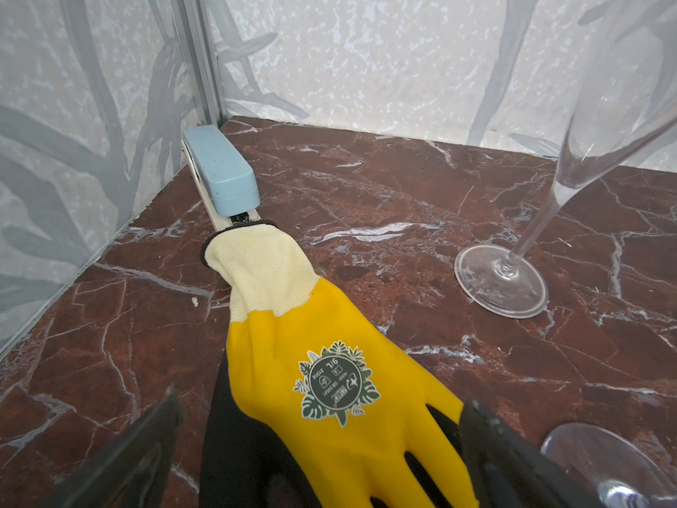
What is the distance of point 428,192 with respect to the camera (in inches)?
12.23

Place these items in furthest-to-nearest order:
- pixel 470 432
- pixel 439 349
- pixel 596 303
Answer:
pixel 596 303 > pixel 439 349 > pixel 470 432

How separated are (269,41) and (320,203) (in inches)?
9.65

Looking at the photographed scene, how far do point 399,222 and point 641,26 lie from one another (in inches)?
13.02

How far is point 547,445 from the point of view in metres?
0.163

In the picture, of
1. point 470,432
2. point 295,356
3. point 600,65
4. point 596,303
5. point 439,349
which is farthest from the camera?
point 600,65

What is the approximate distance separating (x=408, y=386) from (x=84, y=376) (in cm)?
19.1

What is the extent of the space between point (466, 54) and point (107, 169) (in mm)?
431

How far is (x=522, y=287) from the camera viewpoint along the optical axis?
0.234 metres

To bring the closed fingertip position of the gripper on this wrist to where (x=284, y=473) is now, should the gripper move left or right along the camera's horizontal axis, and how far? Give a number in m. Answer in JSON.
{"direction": "left", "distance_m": 0.018}

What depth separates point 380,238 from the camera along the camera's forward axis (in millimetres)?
259

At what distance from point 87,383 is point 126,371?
0.021 meters

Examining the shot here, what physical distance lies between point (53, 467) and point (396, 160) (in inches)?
14.48

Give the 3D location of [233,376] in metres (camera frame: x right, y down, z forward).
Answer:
(-0.055, 0.060, 0.145)

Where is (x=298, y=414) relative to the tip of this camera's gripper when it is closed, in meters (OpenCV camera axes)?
(-0.012, 0.020, 0.036)

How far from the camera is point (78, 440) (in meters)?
0.142

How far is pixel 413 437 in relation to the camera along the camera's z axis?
0.138m

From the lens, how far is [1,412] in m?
0.146

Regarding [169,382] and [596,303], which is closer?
[169,382]

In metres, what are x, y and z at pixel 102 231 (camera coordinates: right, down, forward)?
(-0.255, -0.023, 0.288)

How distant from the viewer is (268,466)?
12.8 centimetres

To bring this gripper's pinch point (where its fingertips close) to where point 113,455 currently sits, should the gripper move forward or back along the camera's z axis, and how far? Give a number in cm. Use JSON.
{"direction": "back", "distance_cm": 2.9}

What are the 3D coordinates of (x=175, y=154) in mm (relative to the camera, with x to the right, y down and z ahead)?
(-229, -131, 382)

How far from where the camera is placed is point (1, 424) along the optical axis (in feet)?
0.467

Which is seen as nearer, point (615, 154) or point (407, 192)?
point (615, 154)

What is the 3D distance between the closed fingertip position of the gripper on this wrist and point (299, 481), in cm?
4.9

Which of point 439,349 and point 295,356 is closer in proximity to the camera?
point 295,356
